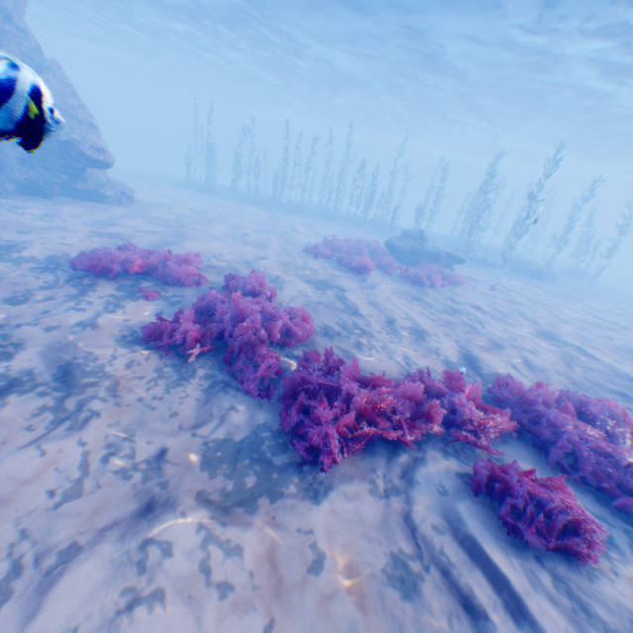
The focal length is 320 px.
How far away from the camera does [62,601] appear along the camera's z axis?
2.26m

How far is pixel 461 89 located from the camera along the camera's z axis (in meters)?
27.2

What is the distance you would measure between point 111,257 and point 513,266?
2589cm

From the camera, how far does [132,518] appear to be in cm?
285

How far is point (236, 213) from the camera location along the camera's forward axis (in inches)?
870

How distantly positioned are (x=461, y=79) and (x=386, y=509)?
32.0 metres

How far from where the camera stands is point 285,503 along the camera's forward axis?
129 inches

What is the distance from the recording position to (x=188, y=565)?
261cm

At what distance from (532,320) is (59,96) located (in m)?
23.6

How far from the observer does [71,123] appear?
643 inches

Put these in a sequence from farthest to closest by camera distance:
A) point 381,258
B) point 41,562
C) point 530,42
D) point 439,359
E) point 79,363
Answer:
1. point 530,42
2. point 381,258
3. point 439,359
4. point 79,363
5. point 41,562

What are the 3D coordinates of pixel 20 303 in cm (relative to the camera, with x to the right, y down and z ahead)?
(-541, -24, 578)

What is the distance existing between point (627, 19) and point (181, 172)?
54125 mm

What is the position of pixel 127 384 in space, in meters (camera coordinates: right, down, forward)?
(-2.64, 0.94, 4.41)

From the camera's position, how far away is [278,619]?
2412 millimetres

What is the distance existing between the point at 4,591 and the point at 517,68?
102 ft

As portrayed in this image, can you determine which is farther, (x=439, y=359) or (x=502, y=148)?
(x=502, y=148)

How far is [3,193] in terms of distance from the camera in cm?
1300

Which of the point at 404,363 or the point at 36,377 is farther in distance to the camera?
the point at 404,363

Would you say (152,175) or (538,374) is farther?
(152,175)

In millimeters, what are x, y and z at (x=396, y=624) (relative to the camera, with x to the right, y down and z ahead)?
(637, 2464, 2531)

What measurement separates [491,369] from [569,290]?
18454 millimetres

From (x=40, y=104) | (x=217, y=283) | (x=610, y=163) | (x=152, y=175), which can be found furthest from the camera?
(x=610, y=163)
